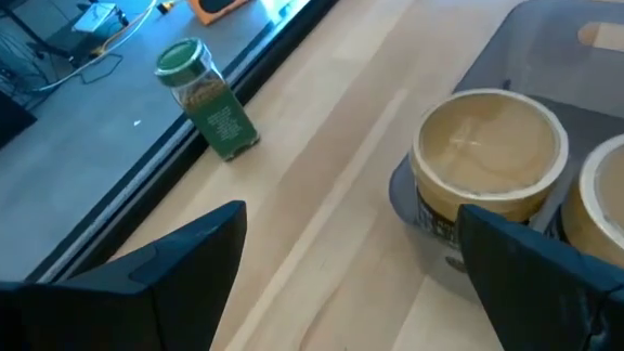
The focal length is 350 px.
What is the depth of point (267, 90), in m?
0.386
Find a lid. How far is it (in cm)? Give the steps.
Pixel: (180, 68)
Opposite edges: (158, 78), (205, 47)
Size in the image = sqrt((205 - 158)^2 + (78 - 47)^2) = 56 px
Physical size ≈ 4.1 cm
Depth = focal length * physical size / size in the image = 350 * 4.1 / 56 = 25.6 cm
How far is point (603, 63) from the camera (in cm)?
23.7
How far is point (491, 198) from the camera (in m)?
0.127
